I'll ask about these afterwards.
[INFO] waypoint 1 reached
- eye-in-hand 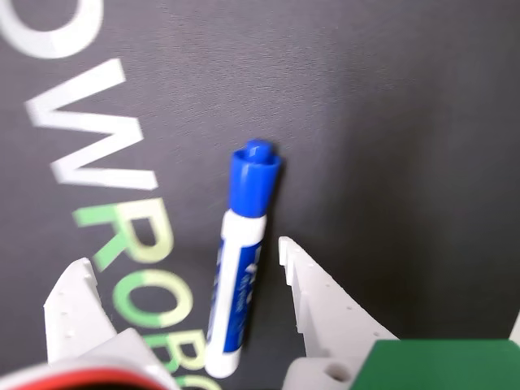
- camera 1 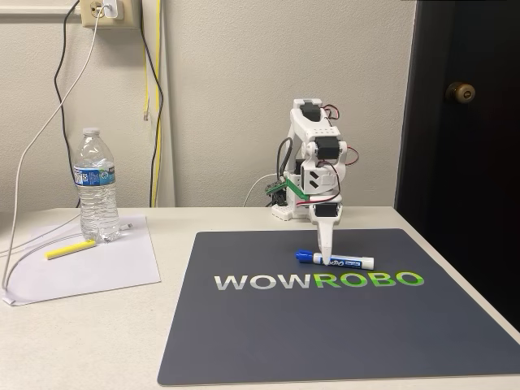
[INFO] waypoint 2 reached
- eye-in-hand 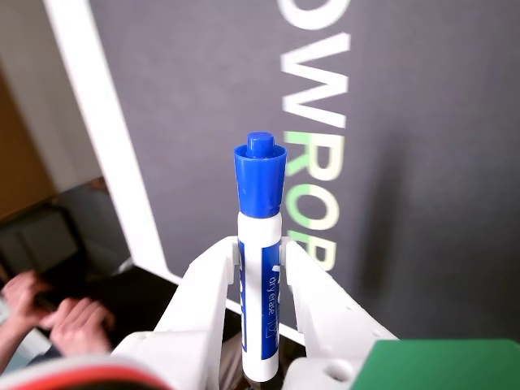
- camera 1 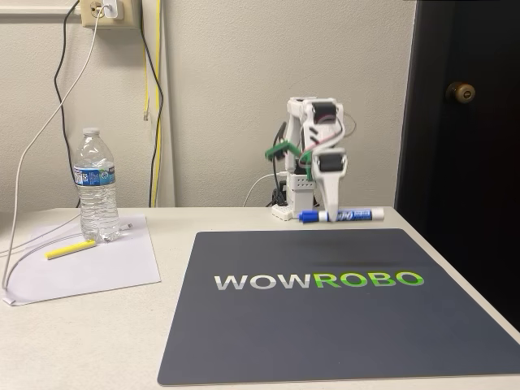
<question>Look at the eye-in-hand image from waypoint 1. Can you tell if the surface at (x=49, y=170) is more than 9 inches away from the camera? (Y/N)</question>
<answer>N</answer>
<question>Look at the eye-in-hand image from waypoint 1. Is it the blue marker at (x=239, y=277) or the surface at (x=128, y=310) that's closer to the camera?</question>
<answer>The blue marker at (x=239, y=277), by the look of it.</answer>
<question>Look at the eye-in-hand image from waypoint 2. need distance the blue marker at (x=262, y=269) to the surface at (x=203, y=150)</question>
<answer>Around 5.6 inches.</answer>
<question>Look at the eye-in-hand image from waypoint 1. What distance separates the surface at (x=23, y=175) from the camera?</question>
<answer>About 4.6 inches.</answer>
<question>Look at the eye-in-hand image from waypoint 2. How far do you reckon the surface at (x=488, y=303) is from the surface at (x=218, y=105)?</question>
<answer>Roughly 8.6 inches.</answer>
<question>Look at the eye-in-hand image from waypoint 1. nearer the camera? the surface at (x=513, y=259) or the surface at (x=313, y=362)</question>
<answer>That would be the surface at (x=313, y=362).</answer>
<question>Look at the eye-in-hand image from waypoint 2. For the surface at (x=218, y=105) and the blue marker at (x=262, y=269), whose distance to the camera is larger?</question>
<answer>The farther one is the surface at (x=218, y=105).</answer>
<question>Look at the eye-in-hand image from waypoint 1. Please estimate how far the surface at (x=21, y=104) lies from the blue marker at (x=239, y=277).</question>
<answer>Roughly 4.2 inches.</answer>
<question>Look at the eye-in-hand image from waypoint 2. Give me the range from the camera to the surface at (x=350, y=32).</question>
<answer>It's 5.7 inches away.</answer>
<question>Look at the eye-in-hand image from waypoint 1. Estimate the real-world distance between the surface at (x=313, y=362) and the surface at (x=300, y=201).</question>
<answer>Around 2.7 inches.</answer>
